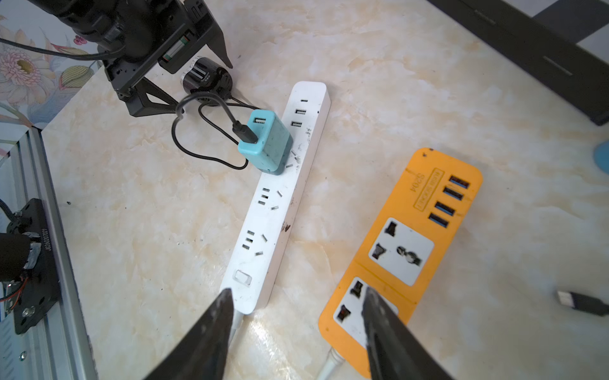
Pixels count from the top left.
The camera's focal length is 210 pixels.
For this image, determine the depth of the spot at pixel 50,295.
Answer: 277 millimetres
The spot at pixel 113,348 is further than the spot at pixel 492,84 by how much?
Answer: 36 millimetres
I need to know: is the spot at pixel 339,272 nearer the camera than the spot at pixel 163,116 is? (Y/N)
Answer: Y
